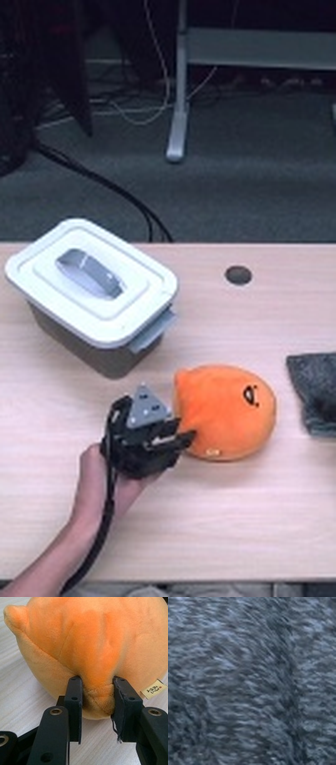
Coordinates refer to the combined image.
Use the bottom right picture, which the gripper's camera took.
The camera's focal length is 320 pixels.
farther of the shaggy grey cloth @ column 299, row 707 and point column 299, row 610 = point column 299, row 610
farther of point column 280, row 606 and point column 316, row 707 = point column 280, row 606
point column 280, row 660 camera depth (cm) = 11.3
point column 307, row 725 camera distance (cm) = 10.0
